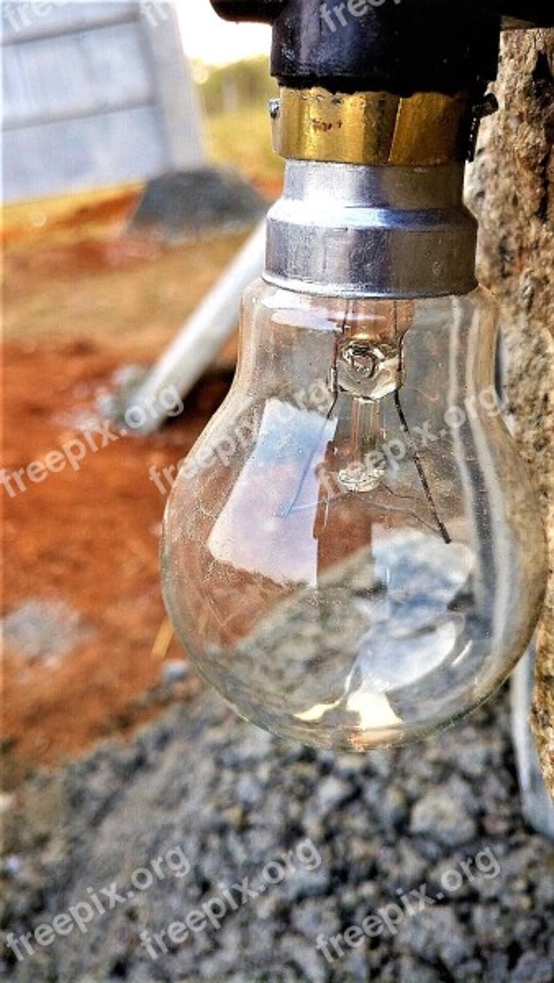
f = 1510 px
viewer distance to the gold-colored ring: 18.3 cm
line length the clear glass bulb at pixel (356, 521) to the spot at (295, 418): 1.8 cm
the clear glass bulb at pixel (356, 521)-the silver metal bulb cap closer to camera: The silver metal bulb cap
depth reading for the spot at (295, 418): 22.1 cm
the spot at (335, 54) distance to camera: 18.1 cm
dist the silver metal bulb cap at pixel (372, 231) to the gold-colored ring at pixel (371, 126): 1.3 cm
